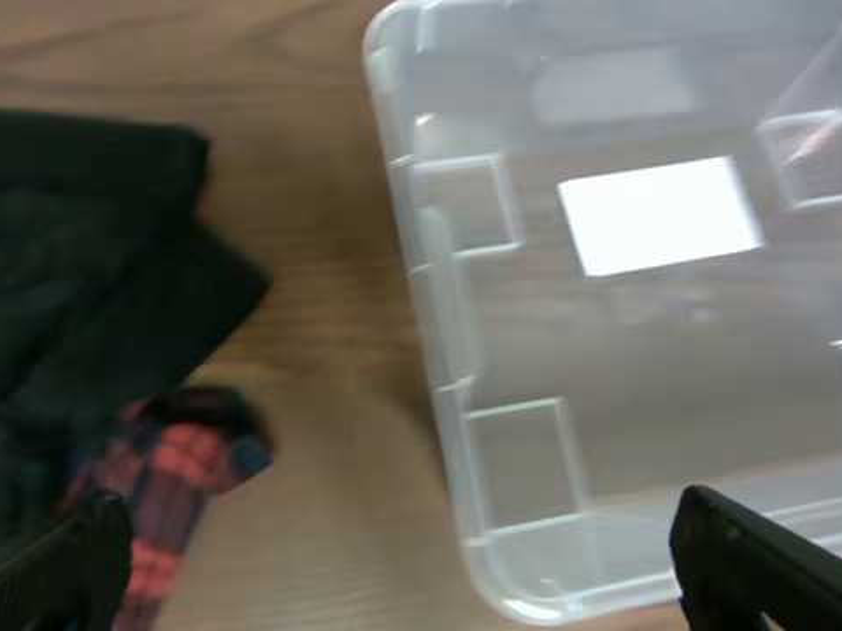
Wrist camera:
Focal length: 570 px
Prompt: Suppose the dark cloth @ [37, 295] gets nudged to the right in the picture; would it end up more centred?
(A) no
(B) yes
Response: (B) yes

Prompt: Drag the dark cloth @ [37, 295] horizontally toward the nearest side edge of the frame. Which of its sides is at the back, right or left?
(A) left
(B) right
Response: (B) right

